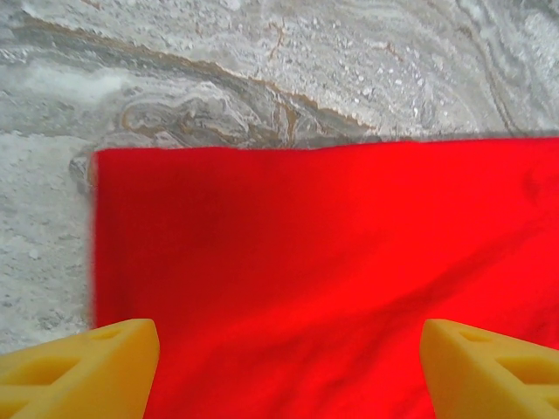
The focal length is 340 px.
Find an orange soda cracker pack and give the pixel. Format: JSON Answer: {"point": null}
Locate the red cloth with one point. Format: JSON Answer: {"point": [332, 262]}
